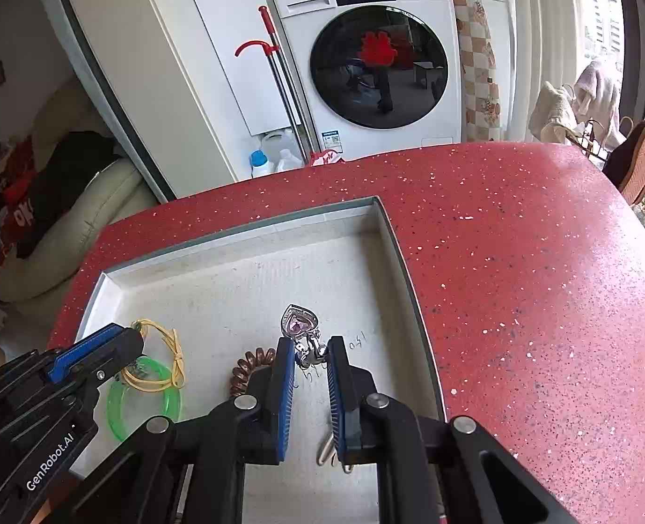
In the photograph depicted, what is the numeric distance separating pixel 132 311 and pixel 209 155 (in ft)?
2.398

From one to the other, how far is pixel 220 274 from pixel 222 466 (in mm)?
214

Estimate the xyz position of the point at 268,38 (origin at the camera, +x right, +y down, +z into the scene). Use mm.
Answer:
(-176, -793, 780)

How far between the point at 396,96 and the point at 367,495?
3.682 ft

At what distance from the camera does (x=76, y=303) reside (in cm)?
29.0

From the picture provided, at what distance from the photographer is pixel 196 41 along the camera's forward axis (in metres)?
0.674

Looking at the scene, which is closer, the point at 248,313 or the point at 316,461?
the point at 316,461

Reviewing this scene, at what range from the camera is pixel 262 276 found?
0.765 feet

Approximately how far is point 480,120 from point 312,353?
1263mm

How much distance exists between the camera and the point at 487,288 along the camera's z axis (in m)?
0.183

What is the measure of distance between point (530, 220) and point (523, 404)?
16.4 centimetres

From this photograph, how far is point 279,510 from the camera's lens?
0.118 meters

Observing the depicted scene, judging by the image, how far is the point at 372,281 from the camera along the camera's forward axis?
8.12 inches

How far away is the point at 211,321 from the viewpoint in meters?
0.215

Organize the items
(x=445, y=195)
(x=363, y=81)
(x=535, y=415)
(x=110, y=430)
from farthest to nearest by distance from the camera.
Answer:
(x=363, y=81) → (x=445, y=195) → (x=110, y=430) → (x=535, y=415)

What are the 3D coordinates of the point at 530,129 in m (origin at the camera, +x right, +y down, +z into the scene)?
(0.588, -0.380, 0.591)

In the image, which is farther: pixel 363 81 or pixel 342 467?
pixel 363 81

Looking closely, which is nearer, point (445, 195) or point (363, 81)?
point (445, 195)

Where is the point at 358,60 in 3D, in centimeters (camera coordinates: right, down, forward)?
(13.3, -70.2, 82.1)

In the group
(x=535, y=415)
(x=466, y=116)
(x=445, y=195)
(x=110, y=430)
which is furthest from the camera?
(x=466, y=116)

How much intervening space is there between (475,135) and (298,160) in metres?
0.777

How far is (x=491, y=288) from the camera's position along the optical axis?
0.183m

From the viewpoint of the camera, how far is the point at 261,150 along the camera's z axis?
3.635ft
